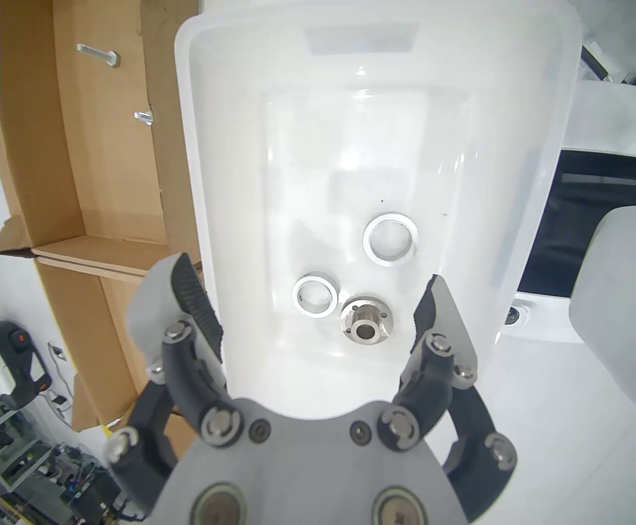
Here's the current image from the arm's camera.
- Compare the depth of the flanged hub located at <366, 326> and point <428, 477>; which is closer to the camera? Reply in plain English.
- In this photo, of the flanged hub located at <366, 326> and point <428, 477>, the one closer to the camera is point <428, 477>.
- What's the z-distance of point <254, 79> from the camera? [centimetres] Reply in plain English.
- The distance from the camera to point <254, 79> is 19.8 cm.
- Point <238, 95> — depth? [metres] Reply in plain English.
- Point <238, 95> sits 0.196 m from the camera.
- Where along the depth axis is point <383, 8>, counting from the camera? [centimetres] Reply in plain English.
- The camera sees point <383, 8> at a depth of 11.2 cm.
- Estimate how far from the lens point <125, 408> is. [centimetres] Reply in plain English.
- From where the picture was taken, point <125, 408> is about 40.6 cm away.
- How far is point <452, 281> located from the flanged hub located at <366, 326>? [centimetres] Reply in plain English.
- Going straight from point <452, 281> to the flanged hub located at <366, 326> covers 9.3 cm.
